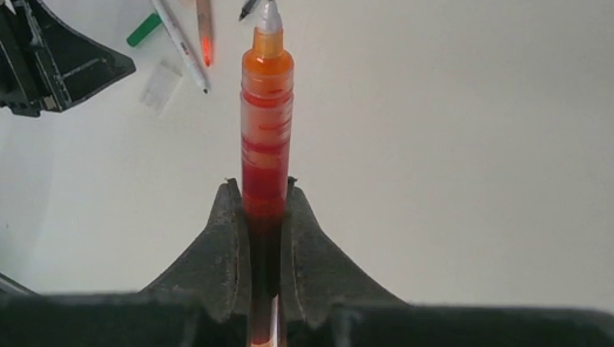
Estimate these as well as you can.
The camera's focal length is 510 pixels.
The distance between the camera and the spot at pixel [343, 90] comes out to 39.0 cm.
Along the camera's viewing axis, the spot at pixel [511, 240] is 33.4 cm out.
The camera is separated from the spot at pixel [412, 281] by 35.7 cm.
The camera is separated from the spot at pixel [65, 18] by 53.1 cm.
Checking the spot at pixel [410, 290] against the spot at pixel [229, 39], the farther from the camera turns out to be the spot at pixel [229, 39].
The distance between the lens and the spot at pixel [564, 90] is 32.9 cm.
